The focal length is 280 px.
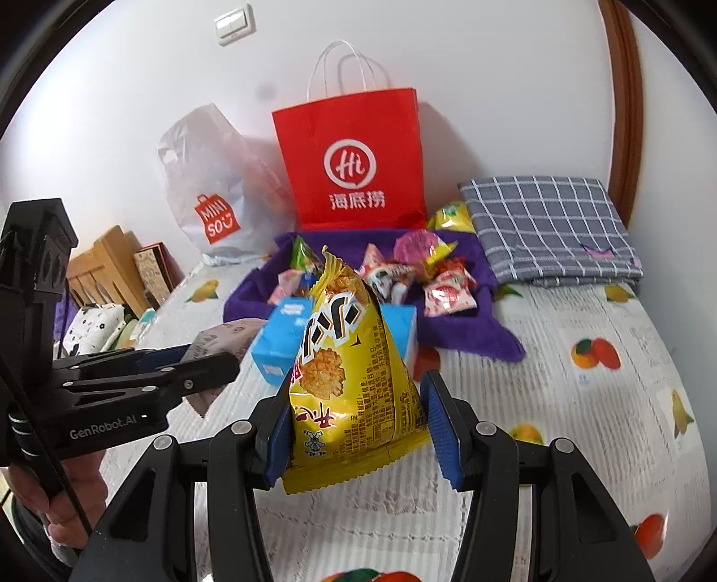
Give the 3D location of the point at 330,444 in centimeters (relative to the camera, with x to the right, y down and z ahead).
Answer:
(-1.1, 4.7, 8.5)

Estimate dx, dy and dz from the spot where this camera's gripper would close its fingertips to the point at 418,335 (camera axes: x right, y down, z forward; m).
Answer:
(0.059, -0.003, 0.170)

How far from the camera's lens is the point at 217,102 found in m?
0.417

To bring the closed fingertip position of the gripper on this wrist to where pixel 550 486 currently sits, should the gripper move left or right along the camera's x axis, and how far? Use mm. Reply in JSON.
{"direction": "right", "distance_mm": 49}

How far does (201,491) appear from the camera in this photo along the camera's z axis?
0.192m

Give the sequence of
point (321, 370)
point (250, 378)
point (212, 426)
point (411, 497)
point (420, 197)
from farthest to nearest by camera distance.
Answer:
point (420, 197), point (250, 378), point (212, 426), point (411, 497), point (321, 370)

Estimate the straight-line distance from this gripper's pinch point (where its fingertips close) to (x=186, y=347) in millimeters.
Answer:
131

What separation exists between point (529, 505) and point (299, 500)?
7.72 inches

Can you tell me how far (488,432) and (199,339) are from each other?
17.5cm

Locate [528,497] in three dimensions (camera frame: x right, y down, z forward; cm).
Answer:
(13.7, 16.0, 15.8)

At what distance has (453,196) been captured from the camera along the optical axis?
1.676ft

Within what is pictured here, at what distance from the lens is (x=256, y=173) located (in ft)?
1.430

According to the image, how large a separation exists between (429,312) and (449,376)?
88 millimetres

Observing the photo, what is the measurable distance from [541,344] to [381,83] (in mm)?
497

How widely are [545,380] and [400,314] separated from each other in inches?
6.86

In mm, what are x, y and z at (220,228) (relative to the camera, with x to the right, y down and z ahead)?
(-276, -148, 466)

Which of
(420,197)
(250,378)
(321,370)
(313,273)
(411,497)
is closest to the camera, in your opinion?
(321,370)

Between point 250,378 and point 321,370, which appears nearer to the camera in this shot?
point 321,370

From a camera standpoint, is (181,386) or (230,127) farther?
(230,127)

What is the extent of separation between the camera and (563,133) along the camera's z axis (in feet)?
1.198

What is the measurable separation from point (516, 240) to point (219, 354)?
416mm

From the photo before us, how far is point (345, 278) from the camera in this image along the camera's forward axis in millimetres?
90

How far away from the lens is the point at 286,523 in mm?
173

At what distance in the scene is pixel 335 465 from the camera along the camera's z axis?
0.294ft

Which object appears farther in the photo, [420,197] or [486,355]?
[420,197]

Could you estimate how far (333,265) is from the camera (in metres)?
0.094

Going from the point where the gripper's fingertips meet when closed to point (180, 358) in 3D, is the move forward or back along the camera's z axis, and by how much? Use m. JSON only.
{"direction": "forward", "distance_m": 0.030}
